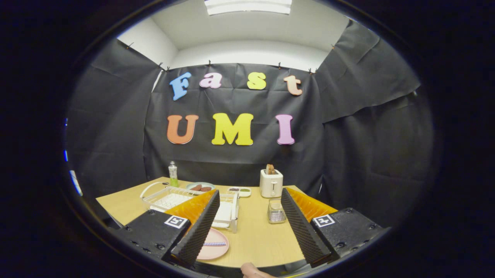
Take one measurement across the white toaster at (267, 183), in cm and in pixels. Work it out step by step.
Real size: about 13.3 cm
Edge pixels: (259, 183), (282, 183)
Size in the image = 282 - 259 = 23 px
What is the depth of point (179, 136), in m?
0.998
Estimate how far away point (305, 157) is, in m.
1.077
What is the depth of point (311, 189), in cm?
104.1
